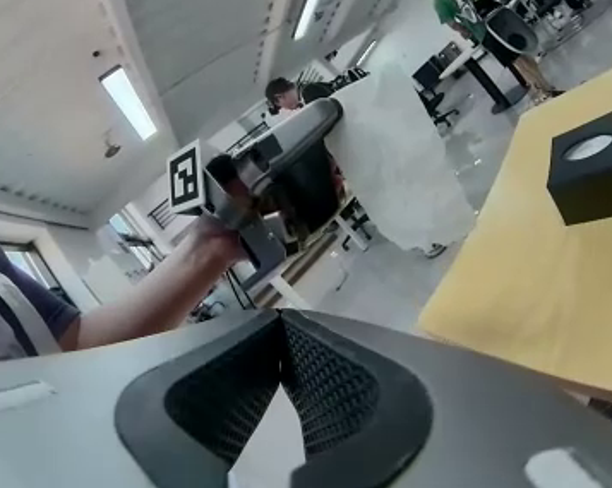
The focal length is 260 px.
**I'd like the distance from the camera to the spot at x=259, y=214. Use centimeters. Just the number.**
23.8

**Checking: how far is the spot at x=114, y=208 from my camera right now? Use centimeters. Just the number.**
348.9

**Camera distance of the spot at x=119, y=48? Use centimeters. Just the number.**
141.2

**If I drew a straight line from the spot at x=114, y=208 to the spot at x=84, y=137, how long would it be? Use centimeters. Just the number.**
176.0

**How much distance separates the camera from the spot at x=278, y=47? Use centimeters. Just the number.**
311.7

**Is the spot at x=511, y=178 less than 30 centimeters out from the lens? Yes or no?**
no

